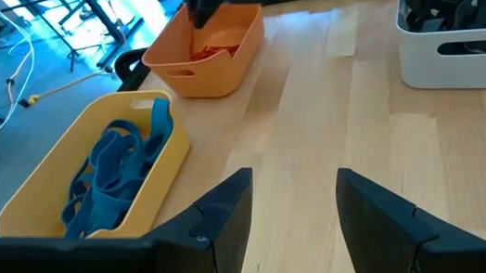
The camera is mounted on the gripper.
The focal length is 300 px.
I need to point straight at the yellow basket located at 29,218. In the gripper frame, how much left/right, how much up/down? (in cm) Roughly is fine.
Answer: left: 27 and down: 15
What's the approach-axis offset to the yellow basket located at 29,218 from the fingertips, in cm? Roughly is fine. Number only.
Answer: 18
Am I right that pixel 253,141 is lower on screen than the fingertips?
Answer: no
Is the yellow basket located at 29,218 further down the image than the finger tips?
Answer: yes
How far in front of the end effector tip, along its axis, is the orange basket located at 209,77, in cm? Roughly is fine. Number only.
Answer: 32
